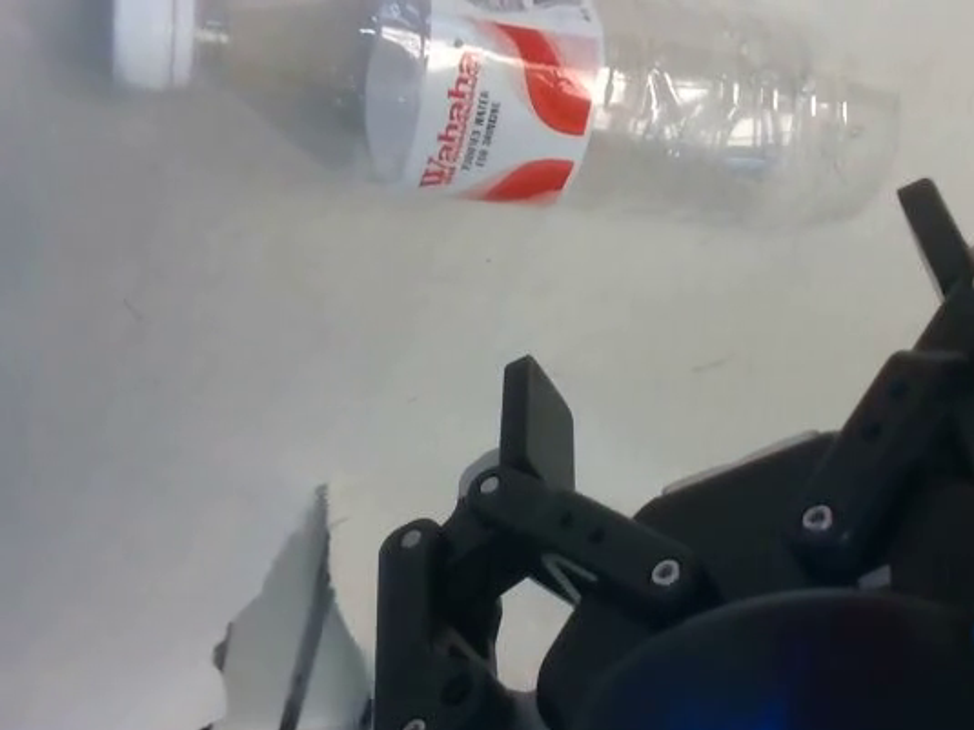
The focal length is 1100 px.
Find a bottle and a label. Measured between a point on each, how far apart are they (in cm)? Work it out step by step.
Bottle: pixel (658, 108), depth ≈ 31.1 cm
Label: pixel (503, 122), depth ≈ 29.7 cm
Difference in the image plane ≈ 4.3 cm
Depth difference = 31.1 - 29.7 = 1.4 cm
Total distance = √(difference in the image plane² + depth difference²) = √(4.3² + 1.4²) = 4.5 cm
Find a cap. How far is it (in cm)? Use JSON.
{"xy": [148, 44], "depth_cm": 27.5}
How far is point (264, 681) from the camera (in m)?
0.515
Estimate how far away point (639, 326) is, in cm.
44.5
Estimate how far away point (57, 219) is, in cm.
34.3
